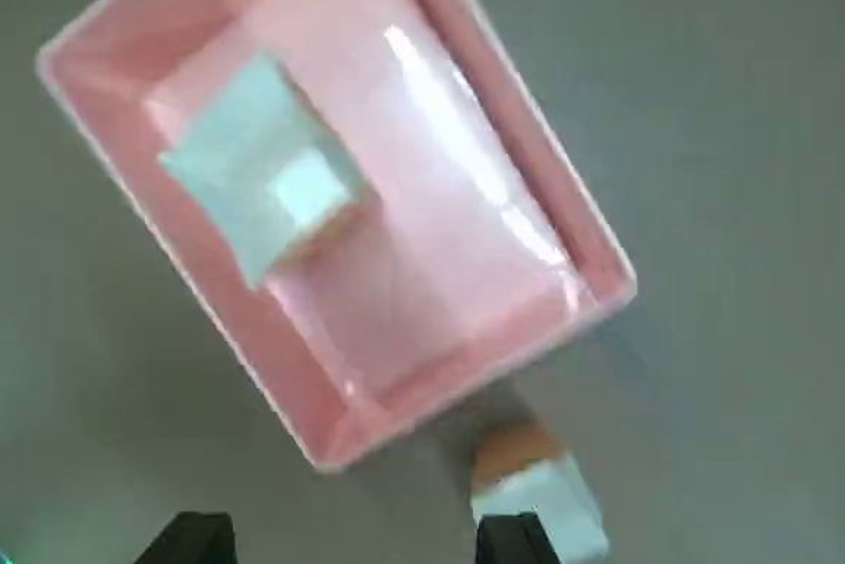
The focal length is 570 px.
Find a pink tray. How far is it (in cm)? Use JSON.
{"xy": [422, 305], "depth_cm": 45.4}
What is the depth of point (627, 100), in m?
0.408
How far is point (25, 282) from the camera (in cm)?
48.9
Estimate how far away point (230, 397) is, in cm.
49.0
